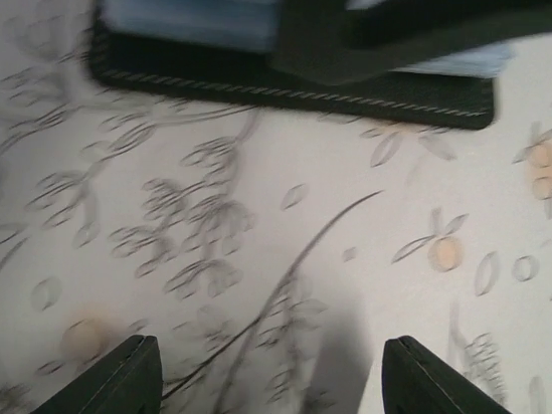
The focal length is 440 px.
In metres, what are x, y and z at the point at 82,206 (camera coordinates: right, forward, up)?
(-0.045, 0.100, 0.000)

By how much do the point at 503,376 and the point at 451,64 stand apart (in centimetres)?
8.0

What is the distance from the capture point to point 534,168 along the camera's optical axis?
11.9cm

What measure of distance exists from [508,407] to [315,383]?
0.166ft

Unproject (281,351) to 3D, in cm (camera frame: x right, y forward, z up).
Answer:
(0.1, 10.3, -3.4)

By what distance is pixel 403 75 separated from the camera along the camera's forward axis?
11.2 cm

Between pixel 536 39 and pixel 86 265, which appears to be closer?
pixel 86 265

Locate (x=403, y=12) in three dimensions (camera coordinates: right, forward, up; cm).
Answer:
(1.9, 6.4, 2.9)

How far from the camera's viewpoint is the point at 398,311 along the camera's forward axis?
10.9cm

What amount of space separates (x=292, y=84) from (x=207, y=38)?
0.023 metres

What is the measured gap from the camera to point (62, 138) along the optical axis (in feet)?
0.331

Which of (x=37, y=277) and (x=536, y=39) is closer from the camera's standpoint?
(x=37, y=277)

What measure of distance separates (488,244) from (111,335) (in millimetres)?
96

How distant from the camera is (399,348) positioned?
0.281ft

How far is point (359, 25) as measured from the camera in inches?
2.70

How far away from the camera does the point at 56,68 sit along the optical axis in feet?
0.336

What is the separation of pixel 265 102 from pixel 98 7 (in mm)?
48

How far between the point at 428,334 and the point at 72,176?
95 millimetres

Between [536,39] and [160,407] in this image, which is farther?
[536,39]

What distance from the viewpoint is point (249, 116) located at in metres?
0.108

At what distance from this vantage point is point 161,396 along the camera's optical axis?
0.319 ft
